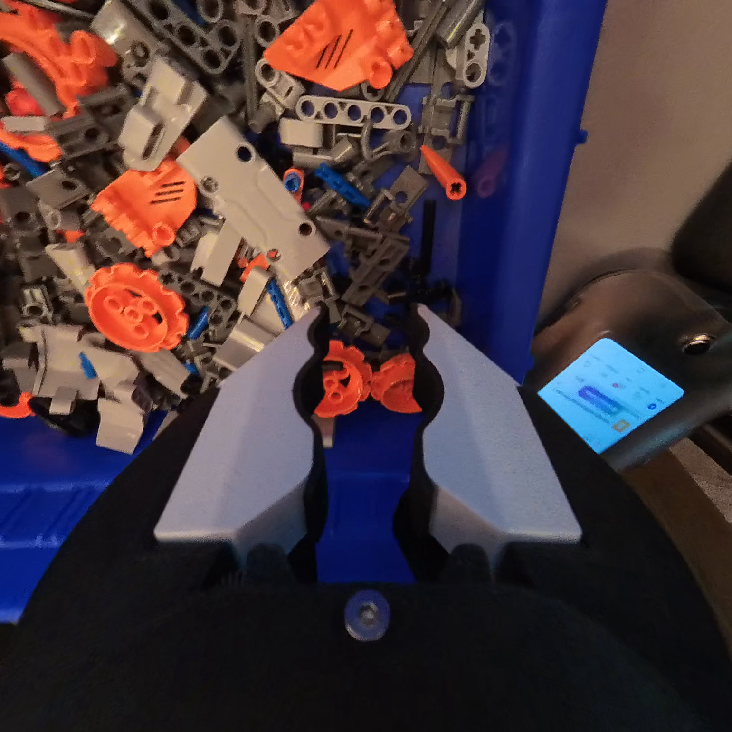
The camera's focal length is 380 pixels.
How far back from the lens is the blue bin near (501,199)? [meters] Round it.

0.11

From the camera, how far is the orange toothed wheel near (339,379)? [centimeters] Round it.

18

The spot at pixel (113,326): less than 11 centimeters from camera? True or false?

False.

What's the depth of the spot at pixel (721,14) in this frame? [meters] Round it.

0.12

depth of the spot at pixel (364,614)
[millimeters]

53

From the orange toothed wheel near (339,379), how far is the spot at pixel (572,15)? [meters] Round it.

0.14

